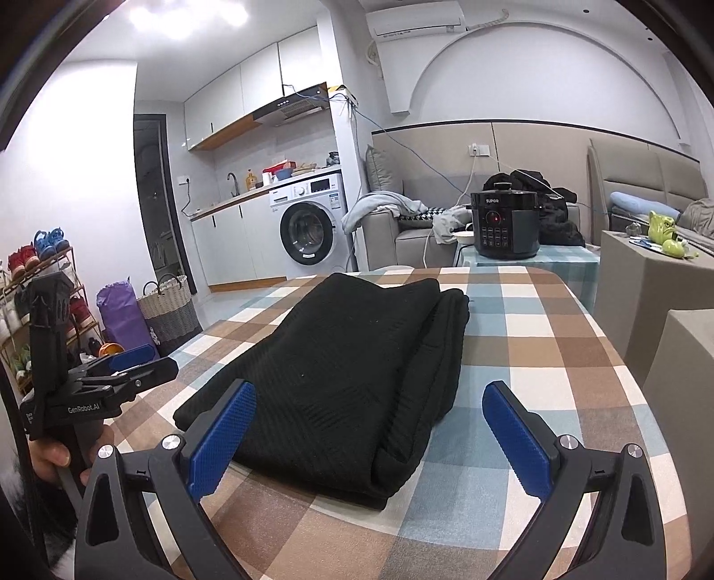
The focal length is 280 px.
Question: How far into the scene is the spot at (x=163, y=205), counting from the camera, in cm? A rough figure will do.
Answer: About 235 centimetres

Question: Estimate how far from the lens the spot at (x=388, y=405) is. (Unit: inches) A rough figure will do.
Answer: About 8 inches

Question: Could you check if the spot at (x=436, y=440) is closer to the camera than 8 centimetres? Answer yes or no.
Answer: No

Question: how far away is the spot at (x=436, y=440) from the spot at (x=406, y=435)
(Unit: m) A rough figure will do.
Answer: About 0.04 metres

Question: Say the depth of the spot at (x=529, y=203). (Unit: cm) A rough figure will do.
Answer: About 85 centimetres

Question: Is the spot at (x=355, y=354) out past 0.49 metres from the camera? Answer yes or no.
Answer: No

